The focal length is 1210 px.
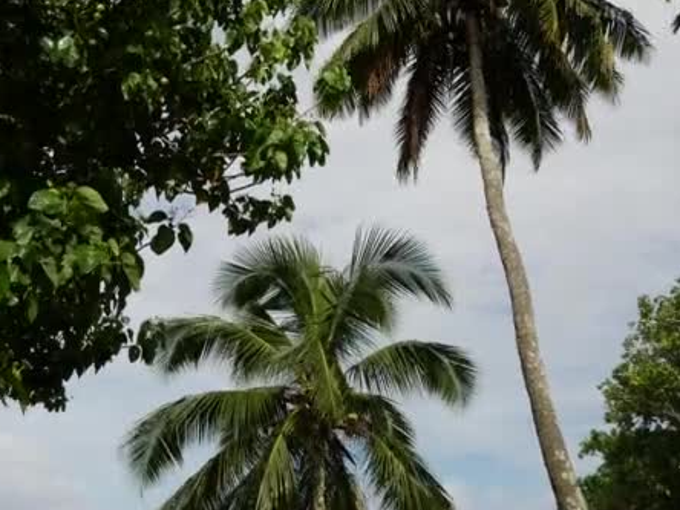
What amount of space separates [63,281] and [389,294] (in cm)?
1416

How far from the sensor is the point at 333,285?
60.6ft

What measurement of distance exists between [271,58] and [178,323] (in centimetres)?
1190

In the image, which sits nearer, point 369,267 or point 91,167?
point 91,167

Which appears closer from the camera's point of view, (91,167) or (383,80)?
(91,167)

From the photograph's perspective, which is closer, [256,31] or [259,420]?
[256,31]

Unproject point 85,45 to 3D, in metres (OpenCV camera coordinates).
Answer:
(-1.14, -0.94, 5.41)

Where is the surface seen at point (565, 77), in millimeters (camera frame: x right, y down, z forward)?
(3385, -2664, 18350)

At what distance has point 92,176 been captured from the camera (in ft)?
17.0

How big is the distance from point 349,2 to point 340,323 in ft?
15.2

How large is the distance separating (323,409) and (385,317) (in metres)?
2.12

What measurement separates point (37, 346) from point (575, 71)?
13989 mm

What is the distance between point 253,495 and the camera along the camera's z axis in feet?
53.8

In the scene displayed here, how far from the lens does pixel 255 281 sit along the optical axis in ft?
60.9

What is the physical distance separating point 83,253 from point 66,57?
1357mm

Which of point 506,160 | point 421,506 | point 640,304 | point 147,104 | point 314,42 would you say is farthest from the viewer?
point 640,304

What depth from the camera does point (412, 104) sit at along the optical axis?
729 inches

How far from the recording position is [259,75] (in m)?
6.30

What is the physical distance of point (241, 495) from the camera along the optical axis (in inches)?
656

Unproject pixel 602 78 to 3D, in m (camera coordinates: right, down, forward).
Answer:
(3.80, -2.55, 17.76)

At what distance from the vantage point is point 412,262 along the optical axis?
18304mm

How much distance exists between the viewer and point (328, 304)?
18.2m

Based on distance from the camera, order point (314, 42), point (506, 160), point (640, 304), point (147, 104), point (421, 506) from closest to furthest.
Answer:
point (147, 104) < point (314, 42) < point (421, 506) < point (506, 160) < point (640, 304)
